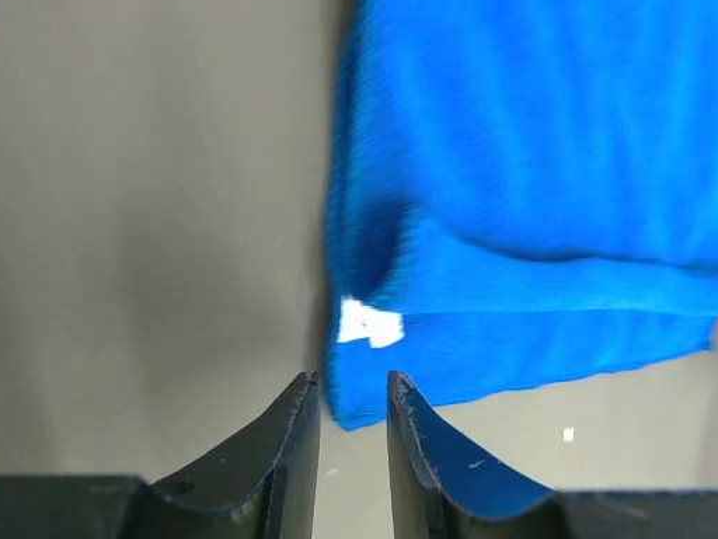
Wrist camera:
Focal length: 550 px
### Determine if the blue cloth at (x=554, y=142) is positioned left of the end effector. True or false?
False

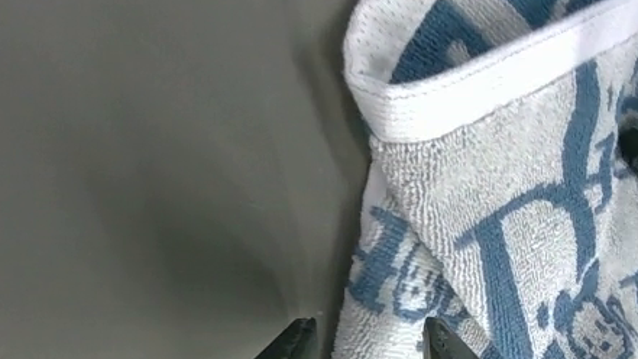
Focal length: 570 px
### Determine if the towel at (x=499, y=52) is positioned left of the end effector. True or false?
False

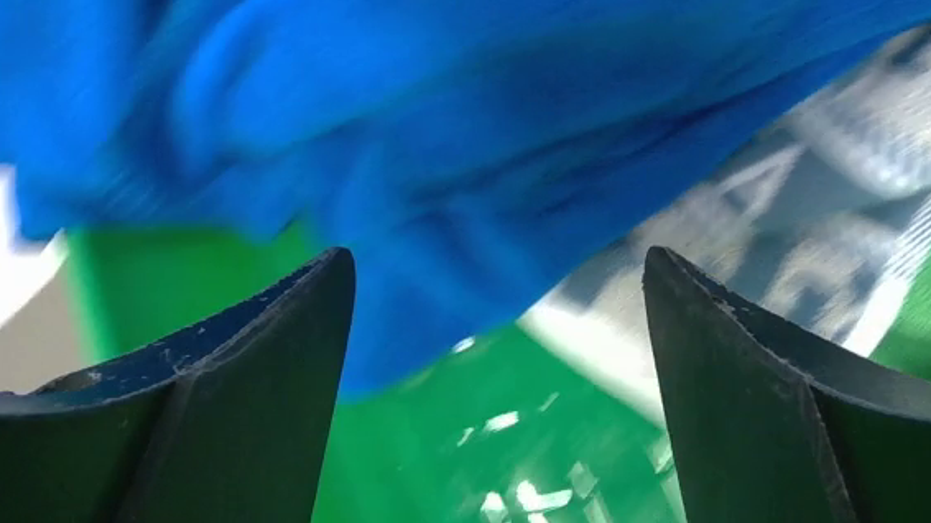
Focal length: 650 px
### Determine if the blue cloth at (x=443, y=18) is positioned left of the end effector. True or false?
True

